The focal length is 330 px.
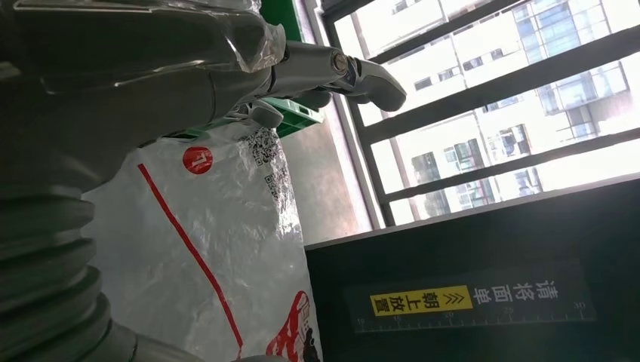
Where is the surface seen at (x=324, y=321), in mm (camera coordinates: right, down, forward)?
(4, 159, 376)

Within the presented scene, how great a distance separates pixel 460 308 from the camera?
301 millimetres

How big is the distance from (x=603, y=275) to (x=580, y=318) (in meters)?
0.039

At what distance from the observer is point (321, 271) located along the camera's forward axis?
1.212 ft

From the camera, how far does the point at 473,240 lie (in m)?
0.290

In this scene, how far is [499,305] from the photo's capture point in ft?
0.934

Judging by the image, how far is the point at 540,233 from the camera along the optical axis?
0.264m

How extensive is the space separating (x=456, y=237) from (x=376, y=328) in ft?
0.434

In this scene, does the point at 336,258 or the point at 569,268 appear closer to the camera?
the point at 569,268

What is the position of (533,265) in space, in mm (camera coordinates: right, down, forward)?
(177, 68, 269)

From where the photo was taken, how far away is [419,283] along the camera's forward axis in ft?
1.044

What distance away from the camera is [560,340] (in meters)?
0.265

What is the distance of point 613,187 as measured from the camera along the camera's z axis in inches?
9.52

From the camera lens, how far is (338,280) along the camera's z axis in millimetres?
361

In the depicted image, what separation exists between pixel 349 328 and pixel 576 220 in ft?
0.791

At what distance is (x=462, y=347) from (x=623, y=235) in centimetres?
16.1

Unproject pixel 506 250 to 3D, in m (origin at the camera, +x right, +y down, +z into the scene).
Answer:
(0.159, 0.057, 0.278)

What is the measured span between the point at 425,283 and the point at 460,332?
54mm

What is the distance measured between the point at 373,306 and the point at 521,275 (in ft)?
0.475
